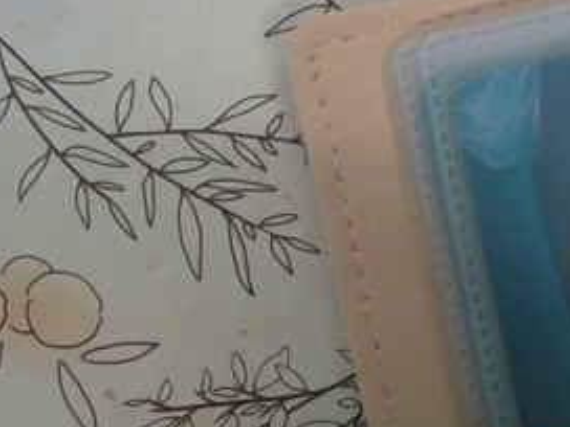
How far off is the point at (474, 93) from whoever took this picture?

3.8 in

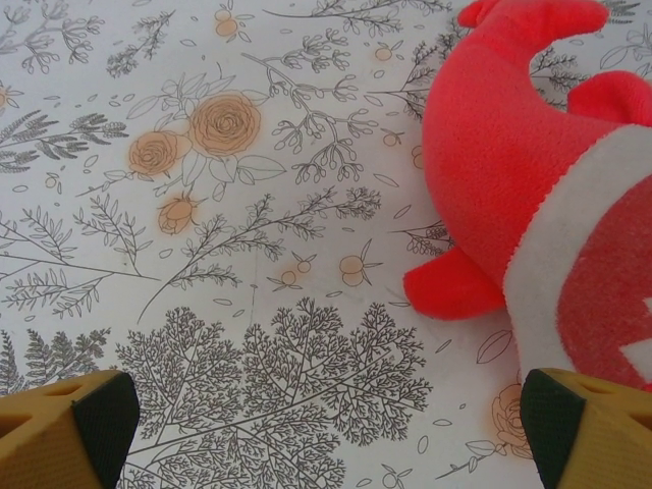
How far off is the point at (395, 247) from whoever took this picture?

7.7 in

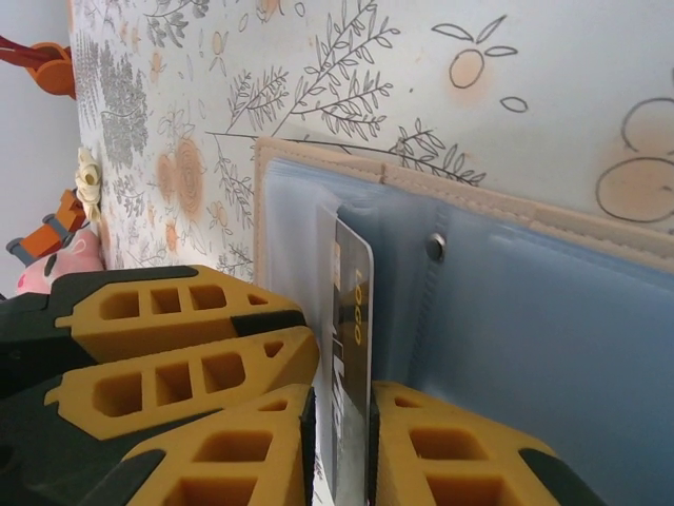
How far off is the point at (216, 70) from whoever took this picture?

7.3 in

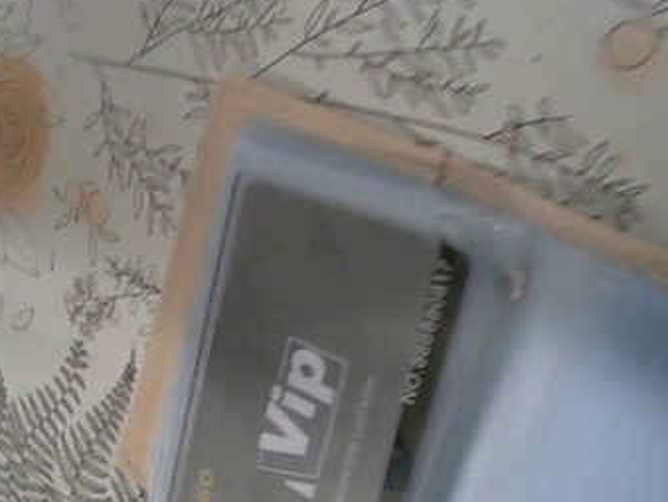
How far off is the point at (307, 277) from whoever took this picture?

6.1 in

